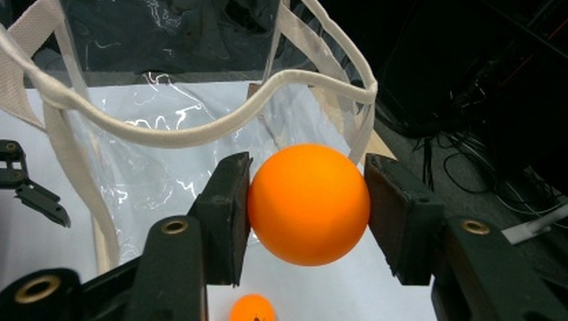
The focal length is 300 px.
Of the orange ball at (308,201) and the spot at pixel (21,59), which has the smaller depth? The orange ball at (308,201).
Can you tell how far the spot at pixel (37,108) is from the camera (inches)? About 14.3 inches.
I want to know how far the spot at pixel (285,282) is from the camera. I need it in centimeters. About 30.8 centimeters.
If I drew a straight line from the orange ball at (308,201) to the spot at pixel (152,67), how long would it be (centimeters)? About 38.7 centimeters.
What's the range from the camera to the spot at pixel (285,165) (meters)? About 0.088 meters.
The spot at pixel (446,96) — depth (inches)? About 58.8 inches.
